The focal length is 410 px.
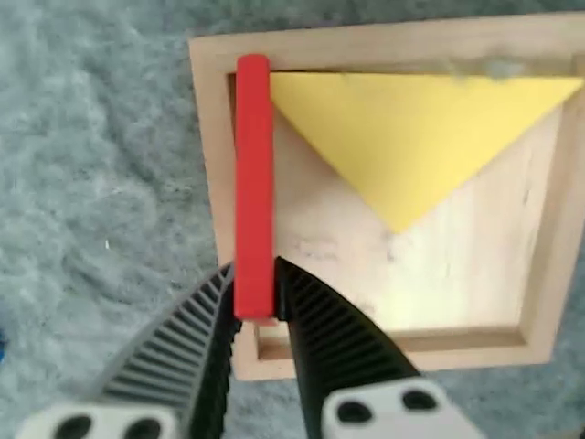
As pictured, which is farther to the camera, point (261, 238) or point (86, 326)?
point (86, 326)

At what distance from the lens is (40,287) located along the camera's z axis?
0.151 meters

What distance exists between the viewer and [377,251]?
152 millimetres

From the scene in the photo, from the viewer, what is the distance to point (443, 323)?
0.543 ft

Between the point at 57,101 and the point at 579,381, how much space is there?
0.760 feet

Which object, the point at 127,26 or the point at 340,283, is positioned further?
the point at 340,283

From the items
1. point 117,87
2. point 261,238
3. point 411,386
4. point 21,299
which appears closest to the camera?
point 411,386

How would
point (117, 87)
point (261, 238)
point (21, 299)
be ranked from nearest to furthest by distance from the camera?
point (261, 238)
point (117, 87)
point (21, 299)

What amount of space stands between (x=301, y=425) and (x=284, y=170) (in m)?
0.117

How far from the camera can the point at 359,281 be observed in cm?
15.7

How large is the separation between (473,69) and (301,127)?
5.4 cm

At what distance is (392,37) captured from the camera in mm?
122

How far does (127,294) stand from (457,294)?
0.410ft

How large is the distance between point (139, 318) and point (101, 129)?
2.80 inches

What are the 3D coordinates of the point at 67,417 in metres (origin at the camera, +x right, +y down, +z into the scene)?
(-0.038, 0.034, 0.071)

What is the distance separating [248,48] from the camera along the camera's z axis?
0.121 meters

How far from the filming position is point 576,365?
0.177 meters

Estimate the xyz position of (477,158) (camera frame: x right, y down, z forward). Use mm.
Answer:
(58, -20, 130)

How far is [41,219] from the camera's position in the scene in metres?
0.141

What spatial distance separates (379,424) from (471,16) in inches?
4.59

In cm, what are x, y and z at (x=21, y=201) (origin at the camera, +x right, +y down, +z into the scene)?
(-9.0, -0.6, 13.8)

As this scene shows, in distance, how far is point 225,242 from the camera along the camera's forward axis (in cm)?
14.4

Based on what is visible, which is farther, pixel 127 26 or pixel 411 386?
pixel 127 26
